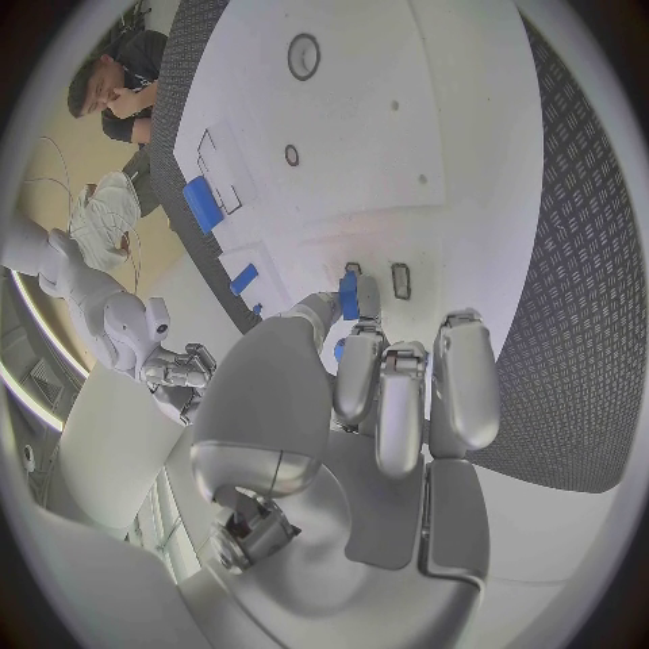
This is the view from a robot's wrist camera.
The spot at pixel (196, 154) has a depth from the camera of 16.1 cm.
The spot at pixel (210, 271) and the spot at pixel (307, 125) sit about 46.4 cm from each other.
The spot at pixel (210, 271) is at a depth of 43.0 cm.
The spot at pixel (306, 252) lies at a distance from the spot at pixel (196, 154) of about 19.2 cm.
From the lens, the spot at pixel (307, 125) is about 8.4 cm away.
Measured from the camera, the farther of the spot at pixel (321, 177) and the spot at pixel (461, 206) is the spot at pixel (321, 177).
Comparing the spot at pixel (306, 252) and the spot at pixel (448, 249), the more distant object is the spot at pixel (306, 252).
